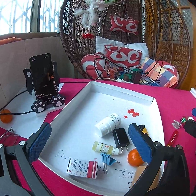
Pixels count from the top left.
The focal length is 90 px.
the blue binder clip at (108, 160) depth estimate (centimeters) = 14.1
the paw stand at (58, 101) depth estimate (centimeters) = 25.2
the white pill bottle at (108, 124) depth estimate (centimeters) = 19.8
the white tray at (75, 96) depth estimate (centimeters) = 26.1
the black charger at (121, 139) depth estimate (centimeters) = 18.4
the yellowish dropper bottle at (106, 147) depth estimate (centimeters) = 16.6
